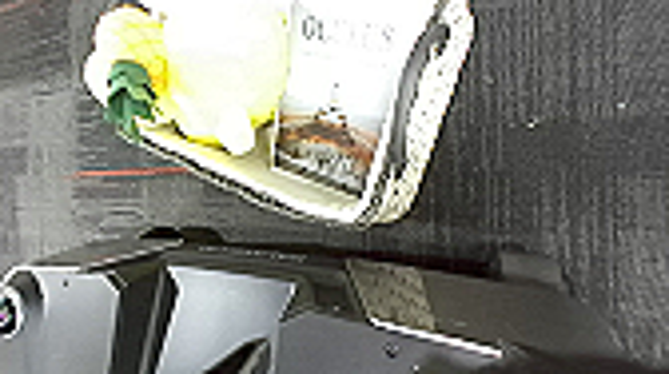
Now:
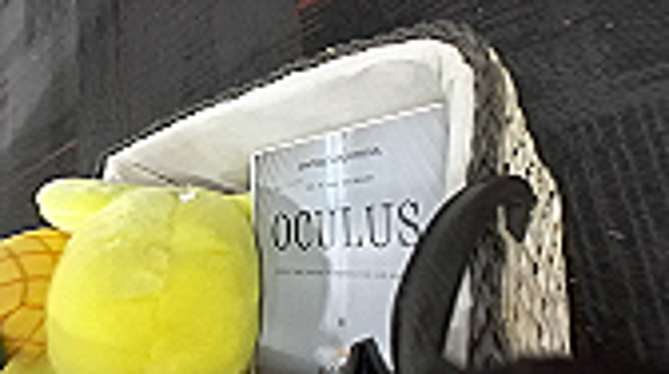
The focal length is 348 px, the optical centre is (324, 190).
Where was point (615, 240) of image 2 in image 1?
[488, 82]
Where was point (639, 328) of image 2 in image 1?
[487, 130]
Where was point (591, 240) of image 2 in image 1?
[476, 82]
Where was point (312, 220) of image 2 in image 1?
[323, 26]
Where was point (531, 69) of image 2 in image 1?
out of view
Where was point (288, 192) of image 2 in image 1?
[309, 9]
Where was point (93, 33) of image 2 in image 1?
out of view
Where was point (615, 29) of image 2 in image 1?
out of view
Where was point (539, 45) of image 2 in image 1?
out of view
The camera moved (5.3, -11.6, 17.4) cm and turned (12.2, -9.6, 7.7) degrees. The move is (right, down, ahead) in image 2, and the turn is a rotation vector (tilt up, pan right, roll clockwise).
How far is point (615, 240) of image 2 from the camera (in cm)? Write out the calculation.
Same point in image 1: (488, 82)
Lens distortion: small
With the camera's turn undone = (488, 82) rotated by (-12.2, 9.6, -7.7) degrees = (543, 127)
Disparity in y = 127 - 240 = -113 px
Pixels from centre = 127 - 190 = -63 px
Depth = (focal length × move down - pixels from centre × move ahead) / disparity = (348 × (-11.6) - (-63) × 17.4) / (-113) = (-4036.8 - (-1096.2)) / (-113) = -2940.6 / (-113) = 26.0 cm
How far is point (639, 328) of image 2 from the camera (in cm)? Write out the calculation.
Same point in image 1: (487, 130)
Lens distortion: small
With the camera's turn undone = (487, 130) rotated by (-12.2, 9.6, -7.7) degrees = (555, 176)
Disparity in y = 176 - 328 = -152 px
Pixels from centre = 176 - 190 = -14 px
Depth = (focal length × move down - pixels from centre × move ahead) / disparity = (348 × (-11.6) - (-14) × 17.4) / (-152) = (-4036.8 - (-243.6)) / (-152) = -3793.2 / (-152) = 25.0 cm
